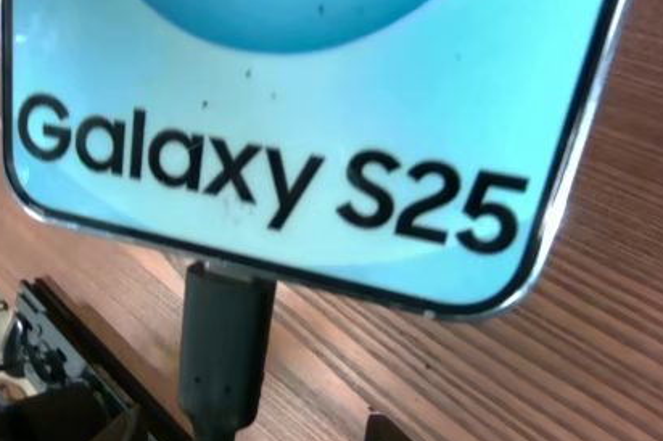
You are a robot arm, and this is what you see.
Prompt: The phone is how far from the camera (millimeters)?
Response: 57

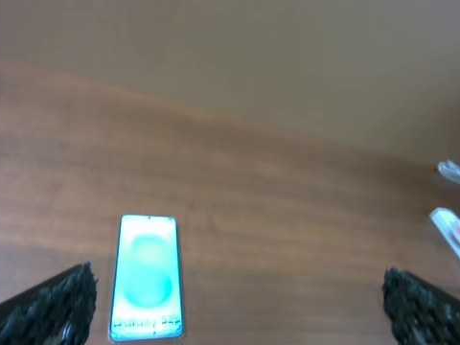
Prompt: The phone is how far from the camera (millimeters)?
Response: 320

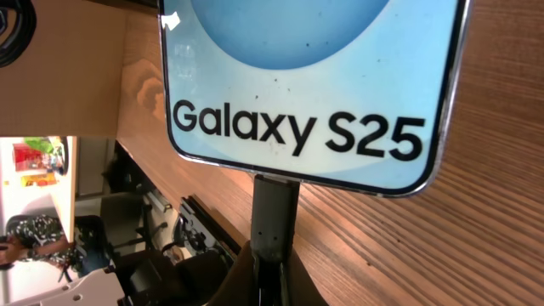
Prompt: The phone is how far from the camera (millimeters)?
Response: 58

